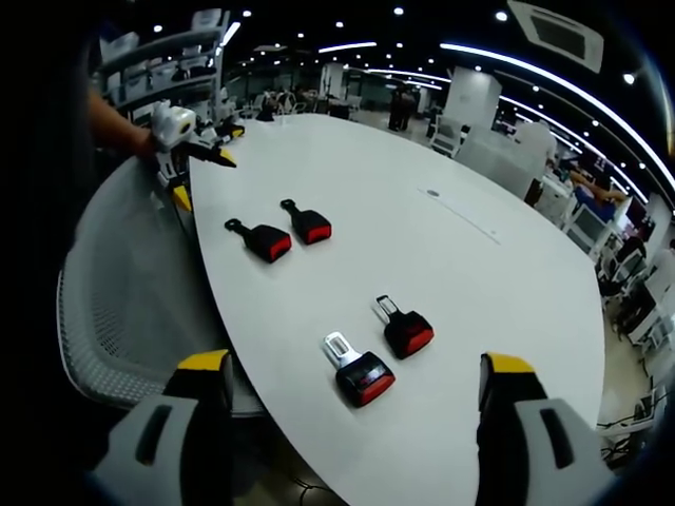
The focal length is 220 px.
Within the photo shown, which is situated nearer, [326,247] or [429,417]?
[429,417]

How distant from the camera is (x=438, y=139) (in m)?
2.47

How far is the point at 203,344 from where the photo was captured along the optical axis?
225 mm

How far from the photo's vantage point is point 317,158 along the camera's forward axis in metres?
0.72

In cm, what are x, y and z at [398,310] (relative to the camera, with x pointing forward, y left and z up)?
(29.1, -7.2, -7.0)

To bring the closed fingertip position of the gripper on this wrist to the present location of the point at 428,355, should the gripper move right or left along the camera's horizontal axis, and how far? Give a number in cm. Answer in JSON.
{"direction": "right", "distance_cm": 10.3}

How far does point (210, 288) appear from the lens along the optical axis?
0.942 ft

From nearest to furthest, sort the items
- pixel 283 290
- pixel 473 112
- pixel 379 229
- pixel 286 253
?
pixel 283 290 < pixel 286 253 < pixel 379 229 < pixel 473 112

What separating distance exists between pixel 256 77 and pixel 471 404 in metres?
6.69

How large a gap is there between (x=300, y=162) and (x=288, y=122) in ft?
2.82

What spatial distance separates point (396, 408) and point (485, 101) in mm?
5797

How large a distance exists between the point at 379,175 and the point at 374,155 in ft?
0.75

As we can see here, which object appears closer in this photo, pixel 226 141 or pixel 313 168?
pixel 313 168

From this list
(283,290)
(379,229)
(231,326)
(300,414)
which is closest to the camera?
(300,414)

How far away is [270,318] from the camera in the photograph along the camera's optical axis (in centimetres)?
26.5

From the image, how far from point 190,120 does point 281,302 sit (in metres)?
0.34

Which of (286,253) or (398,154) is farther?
(398,154)

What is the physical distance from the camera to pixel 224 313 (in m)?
0.26

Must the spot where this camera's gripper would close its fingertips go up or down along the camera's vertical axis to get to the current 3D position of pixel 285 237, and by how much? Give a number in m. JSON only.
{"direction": "up", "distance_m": 0.094}

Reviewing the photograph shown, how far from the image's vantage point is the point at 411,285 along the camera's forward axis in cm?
33.9

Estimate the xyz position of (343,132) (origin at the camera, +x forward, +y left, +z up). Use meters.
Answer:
(1.124, 0.010, 0.714)

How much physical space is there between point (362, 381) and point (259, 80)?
21.572 ft

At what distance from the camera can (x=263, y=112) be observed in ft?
4.51

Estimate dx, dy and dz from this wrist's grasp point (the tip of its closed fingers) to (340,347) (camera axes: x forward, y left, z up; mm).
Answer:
(125, 10, -44)

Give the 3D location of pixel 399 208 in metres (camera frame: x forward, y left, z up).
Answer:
(0.516, -0.130, 0.120)

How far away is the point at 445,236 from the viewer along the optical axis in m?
0.46

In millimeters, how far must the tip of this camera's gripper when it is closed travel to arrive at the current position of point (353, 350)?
132
